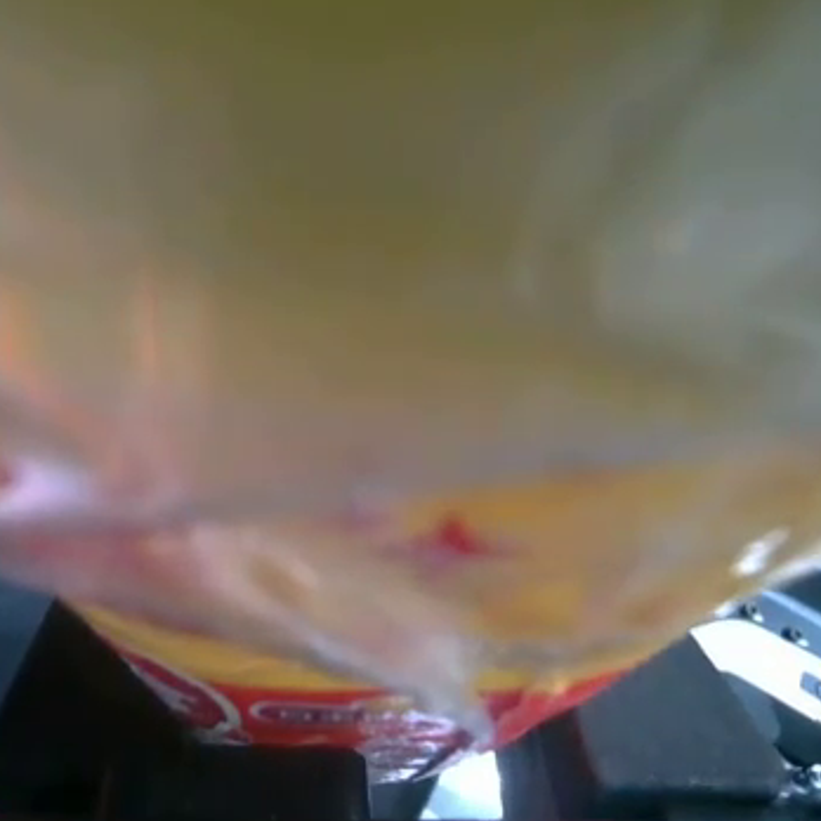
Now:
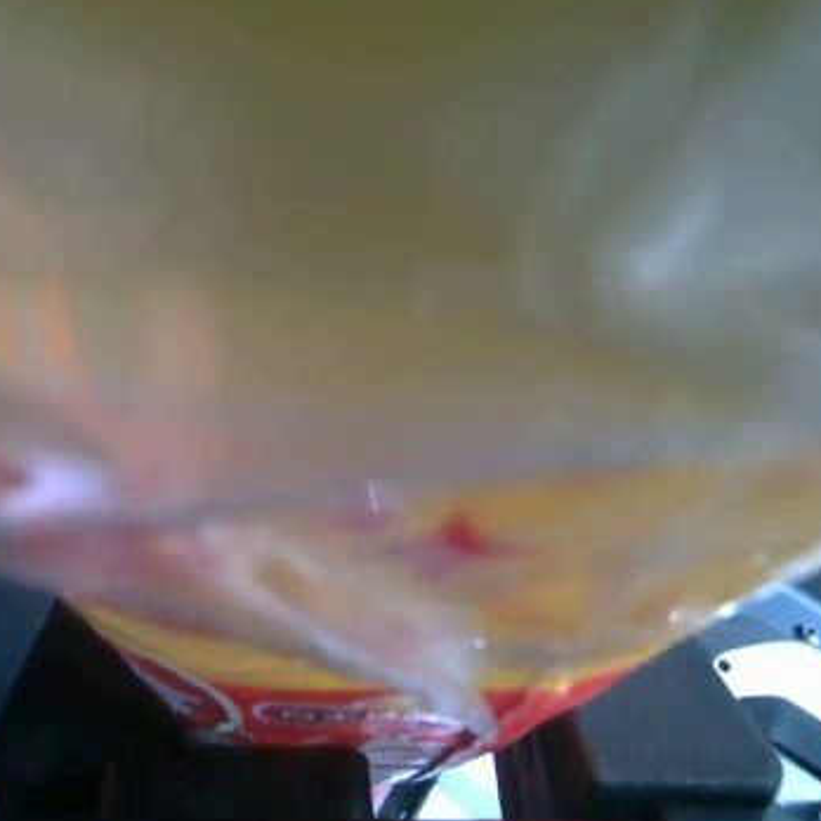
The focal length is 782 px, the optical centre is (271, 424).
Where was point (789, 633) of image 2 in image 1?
[735, 613]
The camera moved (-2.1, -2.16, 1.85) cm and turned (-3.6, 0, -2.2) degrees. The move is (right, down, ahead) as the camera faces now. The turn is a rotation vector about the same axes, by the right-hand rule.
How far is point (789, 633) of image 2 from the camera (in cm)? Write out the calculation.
Match in image 1: (735, 613)
Lens distortion: small
Corrected for the turn = (735, 613) rotated by (3.6, 0, 2.2) degrees = (722, 579)
Shift in x = 722 - 789 = -67 px
Pixels from centre = 722 - 271 = 451 px
Depth = (focal length · move right - pixels from centre · move ahead) / shift = (782 · (-2.1) - 451 · 1.85) / (-67) = (-1642.2 - 834.35) / (-67) = -2476.55 / (-67) = 37.0 cm
